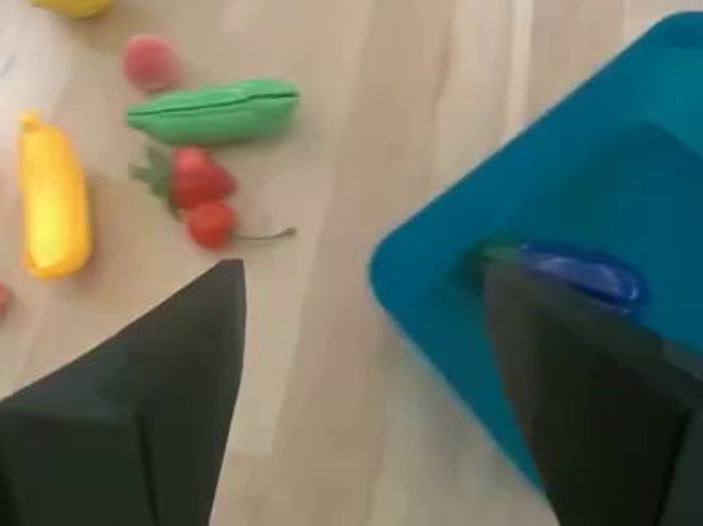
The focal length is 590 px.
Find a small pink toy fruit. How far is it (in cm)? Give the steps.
Pixel: (150, 56)
Opposite edges: (123, 63), (177, 63)
Apparent span = 177 - 123 = 54 px
Physical span ~ 3.2 cm
Depth = focal length * physical span / apparent span = 590 * 3.2 / 54 = 35.0 cm
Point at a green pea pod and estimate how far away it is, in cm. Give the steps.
Pixel: (235, 112)
Opposite edges: (135, 128), (297, 102)
Apparent span = sqrt((297 - 135)**2 + (128 - 102)**2) = 164 px
Physical span ~ 9.0 cm
Depth = focal length * physical span / apparent span = 590 * 9.0 / 164 = 32.4 cm
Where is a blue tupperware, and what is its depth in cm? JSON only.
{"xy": [694, 168], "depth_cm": 28.5}
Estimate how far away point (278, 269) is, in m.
0.306
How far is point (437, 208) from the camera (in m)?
0.234
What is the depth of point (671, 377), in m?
0.064
